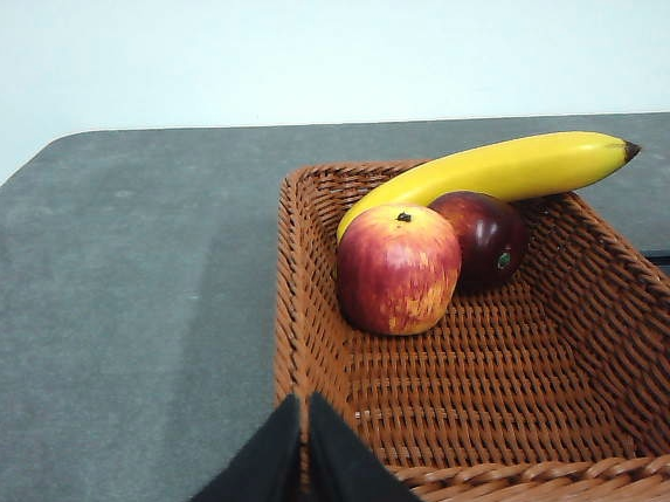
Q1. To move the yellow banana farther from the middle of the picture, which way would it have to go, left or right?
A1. Right.

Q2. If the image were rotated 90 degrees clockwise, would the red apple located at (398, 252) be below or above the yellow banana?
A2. Above.

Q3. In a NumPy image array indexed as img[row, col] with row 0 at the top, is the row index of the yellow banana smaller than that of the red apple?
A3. Yes.

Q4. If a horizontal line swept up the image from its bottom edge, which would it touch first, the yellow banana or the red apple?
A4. The red apple.

